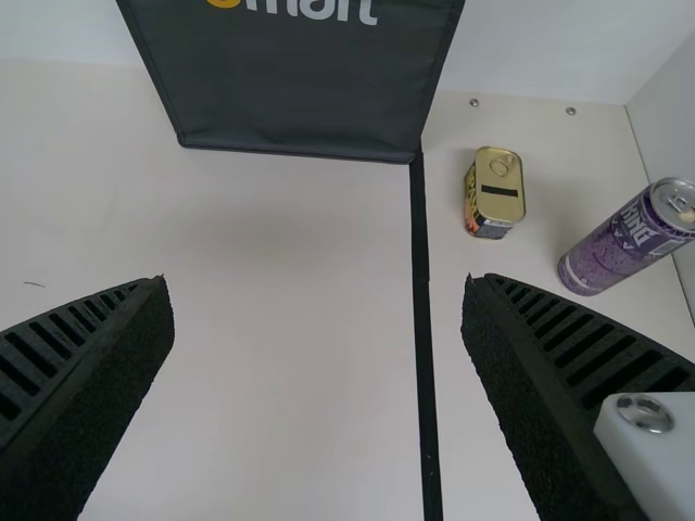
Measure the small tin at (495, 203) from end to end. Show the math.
Physical size ≈ 10.8 cm
Edge pixels: (495, 148), (495, 238)
Size in pixels = 238 − 148 = 90 px
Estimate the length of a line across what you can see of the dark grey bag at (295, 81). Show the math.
Physical size ≈ 29.2 cm
Edge pixels: (153, 81), (437, 81)
Size in pixels = 437 − 153 = 284 px
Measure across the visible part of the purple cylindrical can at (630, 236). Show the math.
Physical size ≈ 5.6 cm
Edge pixels: (616, 213), (647, 265)
Size in pixels = √((647 − 616)² + (265 − 213)²) = 61 px
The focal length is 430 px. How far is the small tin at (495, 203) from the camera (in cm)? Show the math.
Distance = focal length × physical size ÷ size in pixels = 430 × 10.8 ÷ 90 = 51.6 cm
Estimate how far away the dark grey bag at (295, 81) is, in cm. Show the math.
Distance = focal length × physical size ÷ size in pixels = 430 × 29.2 ÷ 284 = 44.2 cm
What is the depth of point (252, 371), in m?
0.42
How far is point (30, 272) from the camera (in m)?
0.45
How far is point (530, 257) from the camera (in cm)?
49.9
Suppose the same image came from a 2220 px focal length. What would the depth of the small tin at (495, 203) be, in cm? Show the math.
Distance = focal length × physical size ÷ size in pixels = 2220 × 10.8 ÷ 90 = 266.4 cm
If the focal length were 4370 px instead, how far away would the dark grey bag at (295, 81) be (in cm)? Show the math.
Distance = focal length × physical size ÷ size in pixels = 4370 × 29.2 ÷ 284 = 449.3 cm
